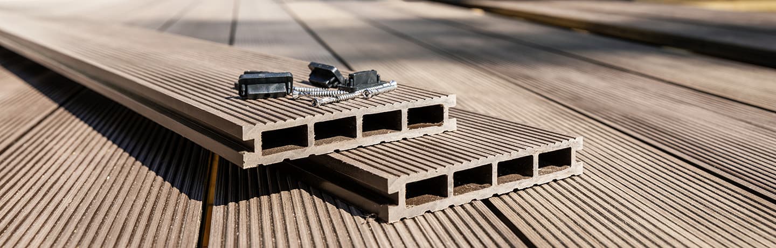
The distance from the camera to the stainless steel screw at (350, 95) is 636 mm.
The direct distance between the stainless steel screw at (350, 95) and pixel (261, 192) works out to 87 mm.
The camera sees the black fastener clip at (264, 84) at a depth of 631 mm.
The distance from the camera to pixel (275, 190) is 610 mm.
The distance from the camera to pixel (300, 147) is 583 mm.
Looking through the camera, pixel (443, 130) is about 651 mm away.
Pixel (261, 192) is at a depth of 607 mm.
